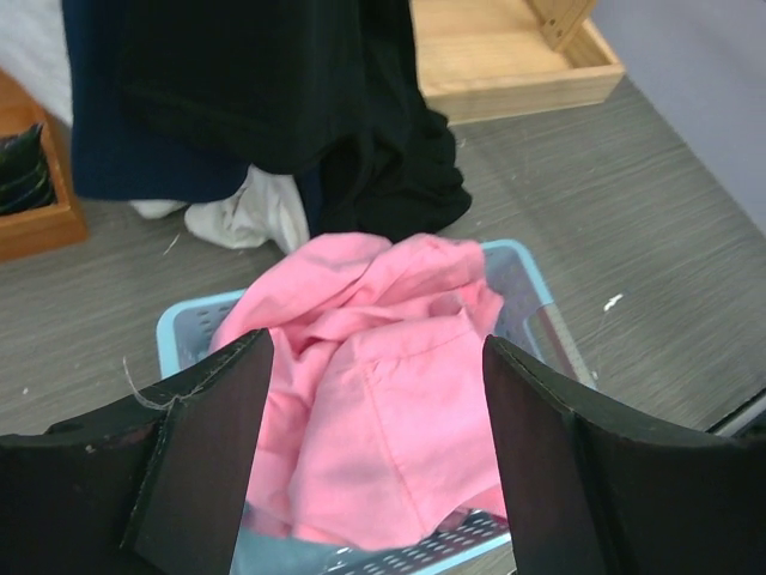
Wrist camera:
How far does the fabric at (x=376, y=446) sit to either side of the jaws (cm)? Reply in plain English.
The off-center distance of the fabric at (x=376, y=446) from the gripper centerline is 0.2 centimetres to the left.

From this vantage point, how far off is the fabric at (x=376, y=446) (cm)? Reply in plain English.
The camera is separated from the fabric at (x=376, y=446) by 28.3 centimetres.

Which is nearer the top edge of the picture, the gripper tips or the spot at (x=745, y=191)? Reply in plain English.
The spot at (x=745, y=191) is closer to the top edge than the gripper tips.

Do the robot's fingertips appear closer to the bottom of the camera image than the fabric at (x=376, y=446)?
No.

